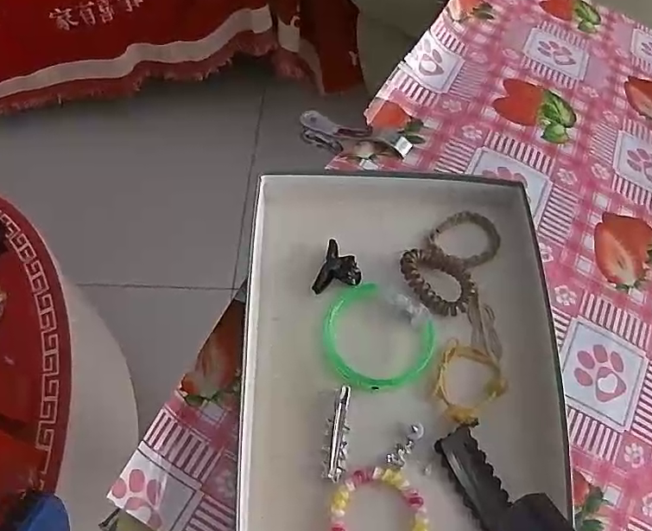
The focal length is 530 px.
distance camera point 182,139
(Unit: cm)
~117.9 cm
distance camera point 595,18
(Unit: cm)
~60.4 cm
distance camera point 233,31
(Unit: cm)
~104.6 cm
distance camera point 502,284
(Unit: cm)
~39.4 cm
